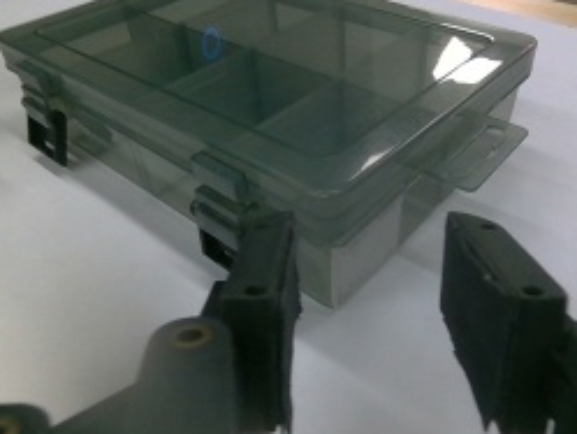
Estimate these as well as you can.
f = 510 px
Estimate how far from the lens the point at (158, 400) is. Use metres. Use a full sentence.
Looking through the camera, the point at (158, 400) is about 0.059m away.
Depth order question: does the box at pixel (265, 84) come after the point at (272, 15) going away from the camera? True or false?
false
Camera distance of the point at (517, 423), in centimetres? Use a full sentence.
In camera coordinates, the point at (517, 423) has a depth of 7.2cm.
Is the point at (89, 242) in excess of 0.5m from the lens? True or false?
false
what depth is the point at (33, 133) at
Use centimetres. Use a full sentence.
The point at (33, 133) appears at a camera distance of 23.5cm.
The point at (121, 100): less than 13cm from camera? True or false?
false
